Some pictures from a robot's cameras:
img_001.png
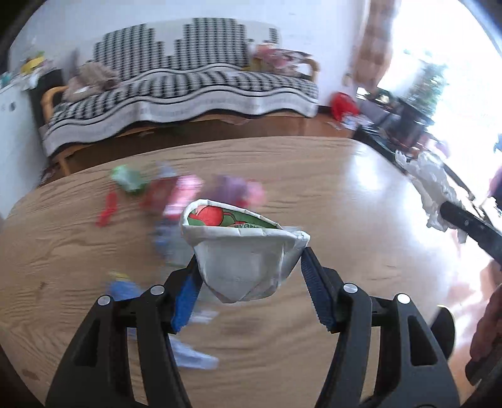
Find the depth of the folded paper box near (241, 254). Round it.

9 cm

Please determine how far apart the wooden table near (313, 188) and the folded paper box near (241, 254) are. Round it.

29 cm

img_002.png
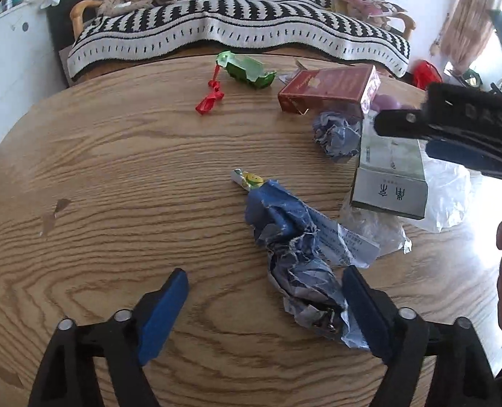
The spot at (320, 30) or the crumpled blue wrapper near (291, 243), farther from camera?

the spot at (320, 30)

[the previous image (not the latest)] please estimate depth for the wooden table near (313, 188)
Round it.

35 cm

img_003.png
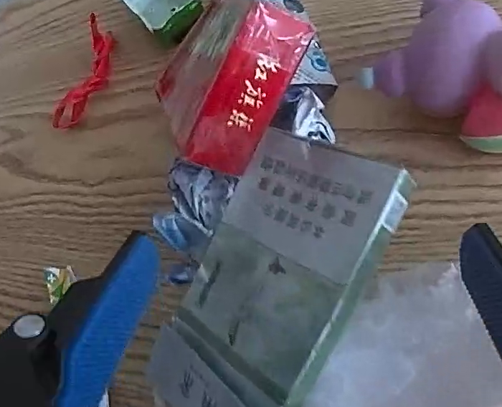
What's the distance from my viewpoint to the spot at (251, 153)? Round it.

15 cm

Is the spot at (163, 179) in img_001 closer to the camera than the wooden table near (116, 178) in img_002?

no

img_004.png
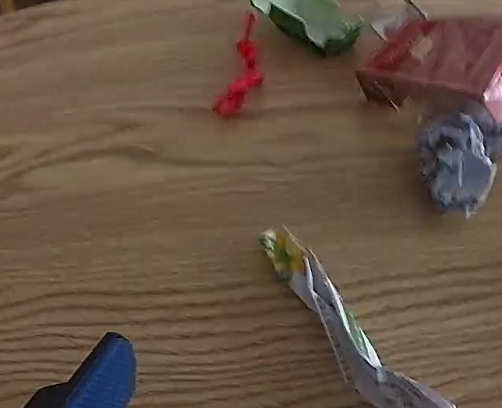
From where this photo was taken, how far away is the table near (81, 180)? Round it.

25 cm

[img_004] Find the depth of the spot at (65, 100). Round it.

30 cm

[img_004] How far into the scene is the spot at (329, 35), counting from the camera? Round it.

28 cm

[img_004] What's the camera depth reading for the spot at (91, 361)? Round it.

10 cm

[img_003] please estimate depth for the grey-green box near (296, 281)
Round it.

13 cm

